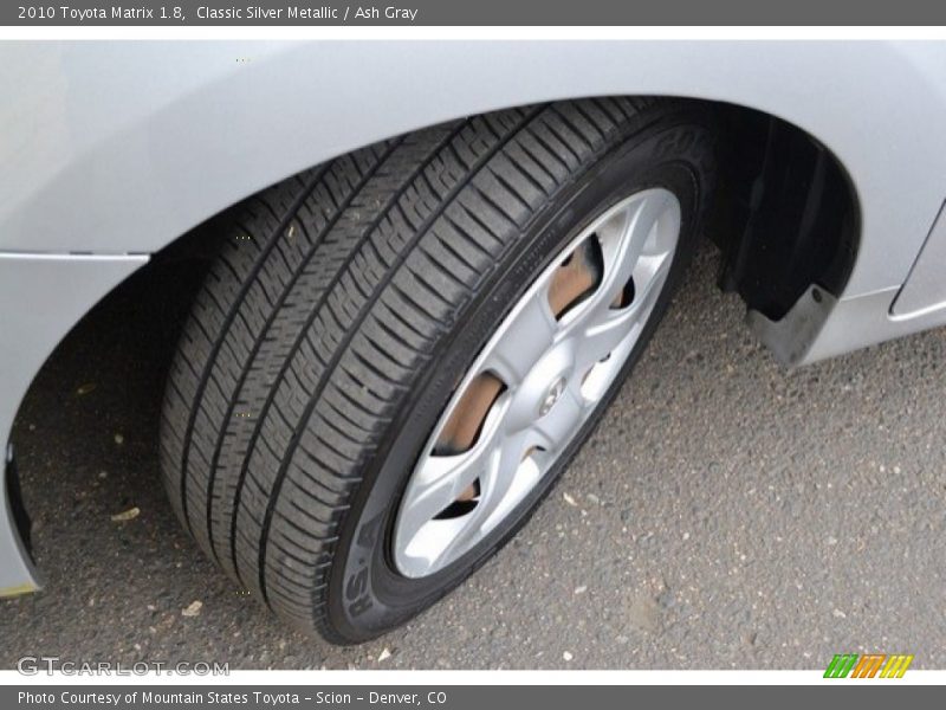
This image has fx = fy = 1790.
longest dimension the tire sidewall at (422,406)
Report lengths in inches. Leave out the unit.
21.6
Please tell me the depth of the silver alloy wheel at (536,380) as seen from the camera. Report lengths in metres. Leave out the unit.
1.678
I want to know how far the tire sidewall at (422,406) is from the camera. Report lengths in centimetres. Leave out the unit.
151.0
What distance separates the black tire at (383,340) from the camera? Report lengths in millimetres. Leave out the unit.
1471
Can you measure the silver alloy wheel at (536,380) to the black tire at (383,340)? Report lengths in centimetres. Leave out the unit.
24.9
